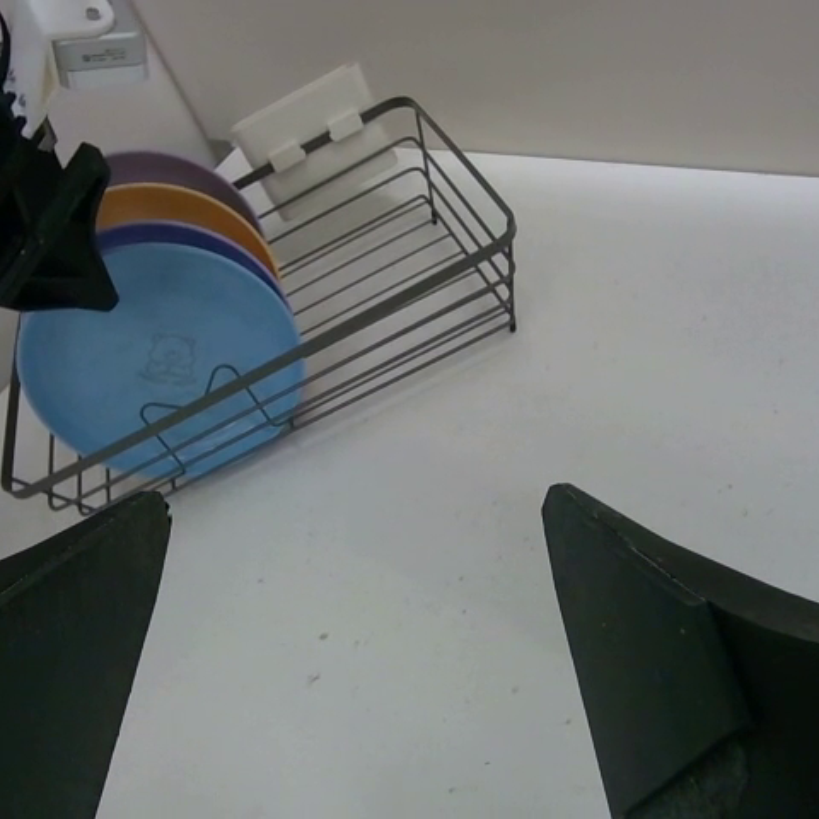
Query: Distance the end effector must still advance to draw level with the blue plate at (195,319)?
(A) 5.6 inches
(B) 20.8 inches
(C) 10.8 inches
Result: (C)
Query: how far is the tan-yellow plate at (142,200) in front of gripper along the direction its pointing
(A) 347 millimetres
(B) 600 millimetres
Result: (A)
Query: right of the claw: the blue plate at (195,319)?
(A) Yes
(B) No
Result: (B)
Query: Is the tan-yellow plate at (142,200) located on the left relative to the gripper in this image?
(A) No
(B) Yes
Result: (B)
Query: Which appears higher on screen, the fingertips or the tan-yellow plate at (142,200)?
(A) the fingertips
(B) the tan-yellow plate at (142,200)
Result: (B)
